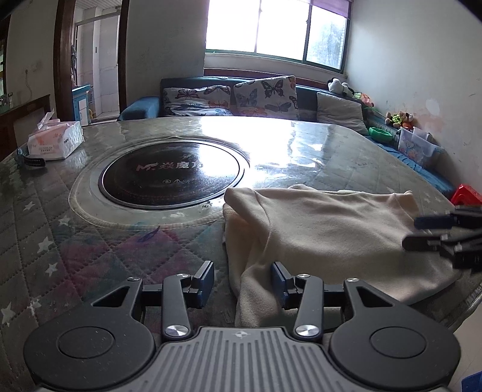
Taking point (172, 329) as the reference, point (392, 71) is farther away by 170.6cm.
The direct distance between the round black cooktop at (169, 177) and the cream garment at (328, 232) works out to 23.3cm.
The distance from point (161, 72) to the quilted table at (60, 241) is 213.5cm.
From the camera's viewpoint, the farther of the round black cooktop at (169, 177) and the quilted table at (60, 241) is the round black cooktop.
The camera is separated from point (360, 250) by 19.2cm.
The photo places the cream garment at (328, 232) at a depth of 20.9cm.
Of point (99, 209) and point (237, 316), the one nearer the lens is point (237, 316).
